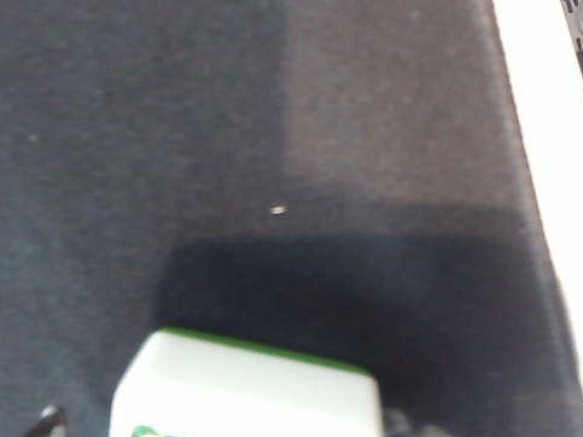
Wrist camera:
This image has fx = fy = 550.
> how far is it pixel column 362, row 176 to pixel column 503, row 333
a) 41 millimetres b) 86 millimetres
a
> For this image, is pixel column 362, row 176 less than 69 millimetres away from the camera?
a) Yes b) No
b
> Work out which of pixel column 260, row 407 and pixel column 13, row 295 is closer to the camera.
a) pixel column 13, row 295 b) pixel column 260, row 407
b
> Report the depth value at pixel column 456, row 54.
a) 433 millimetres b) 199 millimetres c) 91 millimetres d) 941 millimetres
c
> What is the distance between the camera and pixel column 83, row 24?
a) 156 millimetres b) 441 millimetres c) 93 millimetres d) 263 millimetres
c
